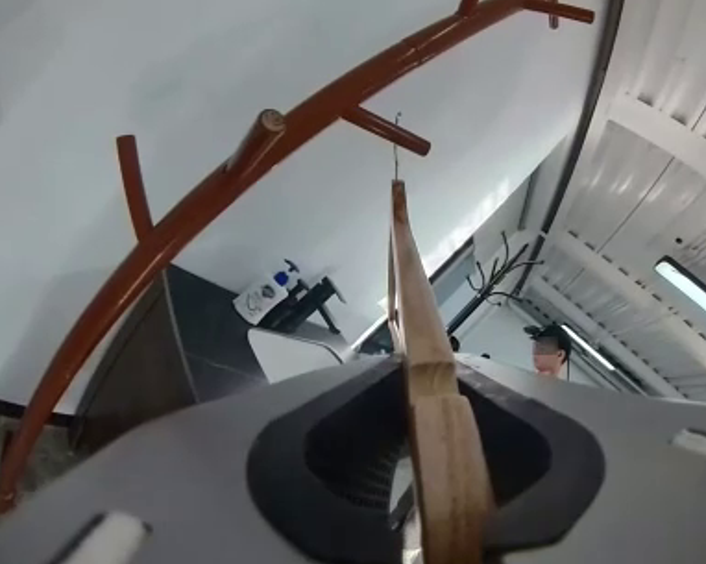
Camera-to-point x=636, y=359 range? Report lengths in m.
Measured from the camera, point x=636, y=359 is 2.84 metres away.
What is the Euclidean distance between point x=292, y=265 and point x=202, y=15? Report lengths in m.
Straight-line distance, point x=292, y=265 to point x=202, y=15: 0.50 metres.
Need depth of point x=509, y=132 from the camera. Report lengths in m.
In camera coordinates, point x=509, y=132 has a depth of 0.90 metres.
Check whether the distance from the camera to point x=355, y=313 exceeds 3 metres. True or false?
false
camera to point x=292, y=265 longer than camera to point x=202, y=15? True or false?
true
I want to know how far point x=270, y=13 is from the camera. Report lengths in m.
In this image, the depth of point x=270, y=13 is roughly 0.31 metres.
